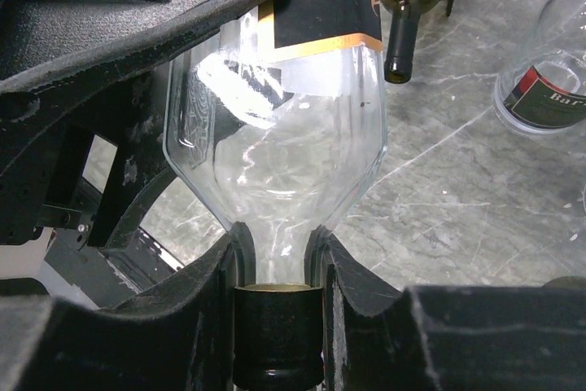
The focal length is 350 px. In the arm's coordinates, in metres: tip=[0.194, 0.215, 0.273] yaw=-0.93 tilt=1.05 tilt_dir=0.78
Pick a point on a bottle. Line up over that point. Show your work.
Bottle: at (569, 72)
Going straight down, the gripper lands at: (284, 238)
Gap right in the image: about 0.178 m
Gap up in the image: about 0.125 m
Image right, in the arm's axes = (cos(yaw), sin(yaw)) = (cos(-0.93), sin(-0.93)) = (0.598, -0.802)
Image up, in the arm's axes = (-sin(yaw), cos(yaw)) = (0.802, 0.598)
Move = gap right * image right + gap up * image up = 0.178 * (0.598, -0.802) + 0.125 * (0.802, 0.598) = (0.207, -0.068) m
Goal = tip + move = (0.194, 0.215) + (0.207, -0.068) = (0.401, 0.147) m
Length of the move = sqrt(0.207^2 + (-0.068)^2) = 0.218 m
Lined up already (within 0.02 m)? 0.218 >= 0.02, so no
